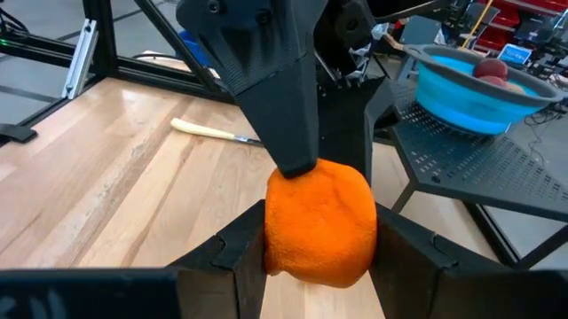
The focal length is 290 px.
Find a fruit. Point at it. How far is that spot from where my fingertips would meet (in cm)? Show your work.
Where the fingertips would meet: at (313, 209), depth ≈ 10.9 cm
Fruit: at (320, 213), depth ≈ 8.5 cm
Ahead = object depth − fingertip depth = 8.5 − 10.9 = -2.4 cm
Right of the fingertips ≈ 0.0 cm
Down from the fingertips ≈ -0.3 cm
Straight-line distance = √(ahead² + right² + down²) = √((-2.4)² + 0.0² + (-0.3)²) = 2.4 cm
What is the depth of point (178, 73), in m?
0.615
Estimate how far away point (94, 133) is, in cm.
44.0
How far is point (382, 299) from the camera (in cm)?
8.4
